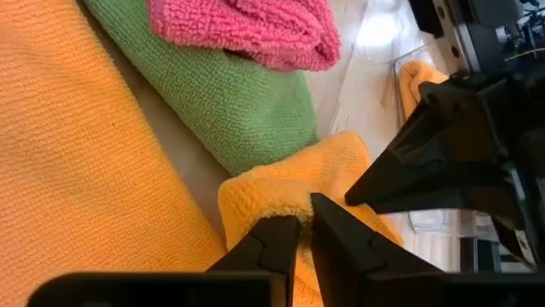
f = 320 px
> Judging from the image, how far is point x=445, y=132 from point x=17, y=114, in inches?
around 7.1 inches
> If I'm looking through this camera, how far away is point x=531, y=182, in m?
around 0.155 meters
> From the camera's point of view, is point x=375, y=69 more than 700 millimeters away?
nope
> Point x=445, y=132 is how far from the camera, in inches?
around 6.2 inches
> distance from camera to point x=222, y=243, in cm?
around 16.7 centimeters
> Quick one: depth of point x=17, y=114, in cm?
around 10.7 centimeters
